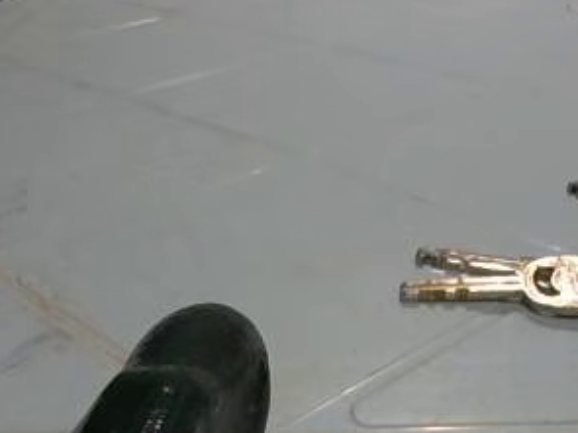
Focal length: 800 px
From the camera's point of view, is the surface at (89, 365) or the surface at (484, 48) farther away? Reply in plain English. Of the two, the surface at (484, 48) and the surface at (89, 365), the farther is the surface at (484, 48).
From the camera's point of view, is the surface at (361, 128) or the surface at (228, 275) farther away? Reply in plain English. Of the two, the surface at (228, 275) and the surface at (361, 128), the farther is the surface at (361, 128).
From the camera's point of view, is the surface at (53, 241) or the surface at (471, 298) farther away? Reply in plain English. Of the two, the surface at (471, 298) and the surface at (53, 241), the farther is the surface at (53, 241).
